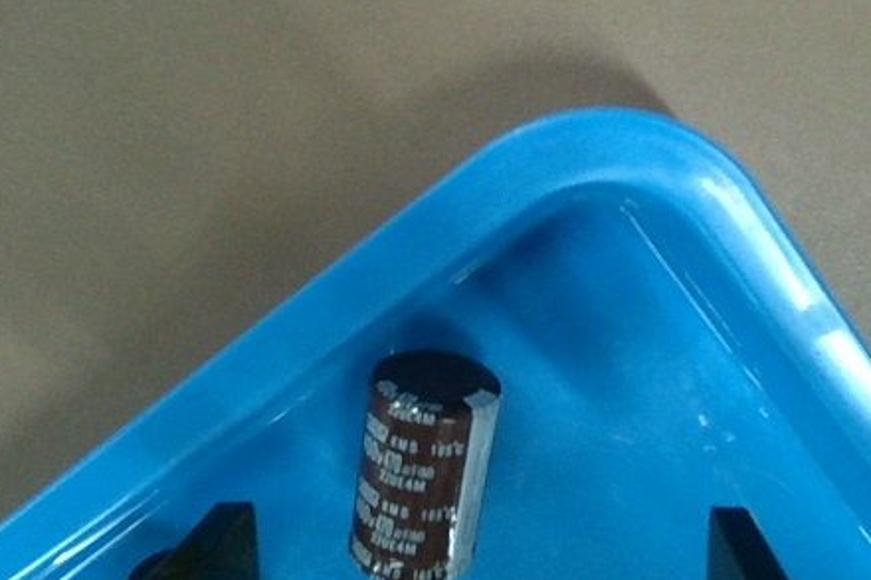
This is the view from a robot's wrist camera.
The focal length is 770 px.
Q1. How long is a straight line from the fingertips to the tray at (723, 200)?
1: 2.0 inches
2: 3.5 inches
A1. 2

Q2. How long is a straight line from the fingertips to the dark brown capacitor?
A2. 0.9 inches

